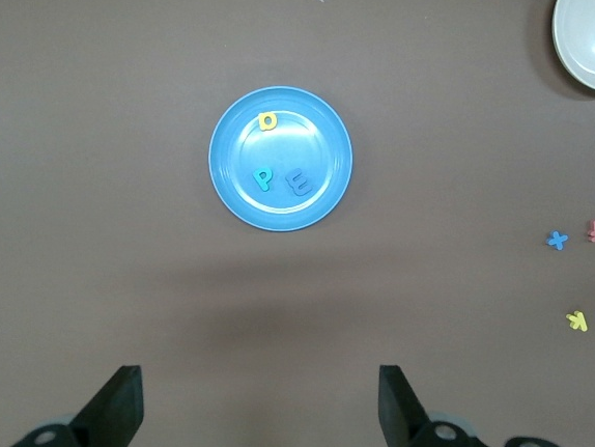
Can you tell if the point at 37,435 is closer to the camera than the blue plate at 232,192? Yes.
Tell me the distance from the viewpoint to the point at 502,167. Close to 59.1 centimeters.
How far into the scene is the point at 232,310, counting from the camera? Roughly 59.8 centimeters.
